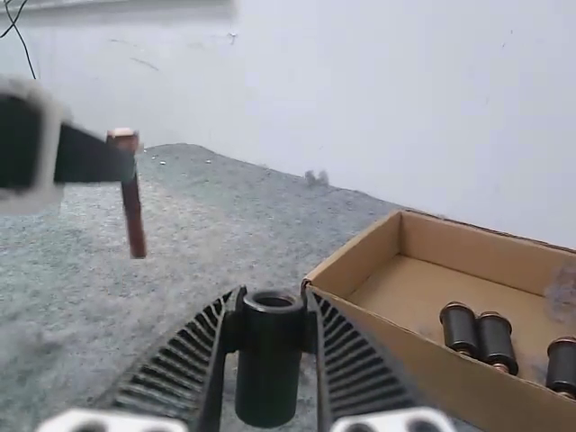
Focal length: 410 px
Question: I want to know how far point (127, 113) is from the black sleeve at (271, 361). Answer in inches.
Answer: About 32.8 inches apart.

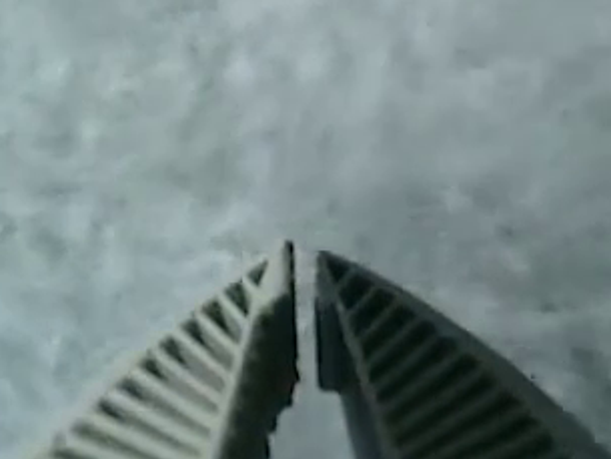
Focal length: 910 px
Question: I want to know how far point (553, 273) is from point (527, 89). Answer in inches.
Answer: About 1.2 inches apart.

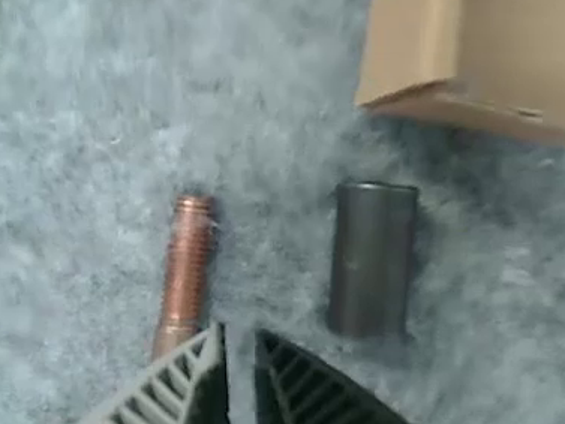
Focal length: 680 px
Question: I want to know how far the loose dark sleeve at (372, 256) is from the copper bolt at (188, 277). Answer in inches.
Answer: About 1.6 inches apart.

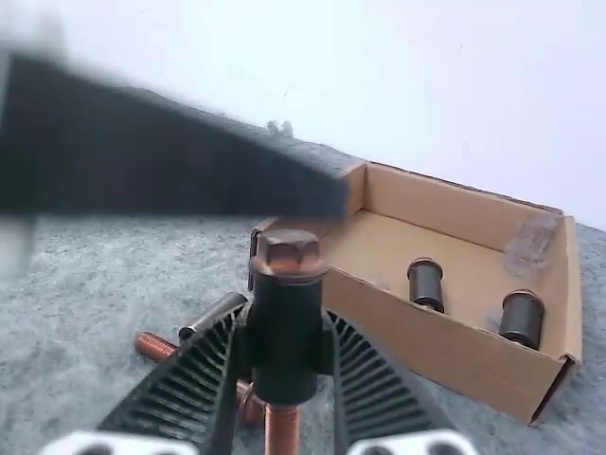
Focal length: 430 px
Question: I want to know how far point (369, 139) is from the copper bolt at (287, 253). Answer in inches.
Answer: About 15.8 inches apart.

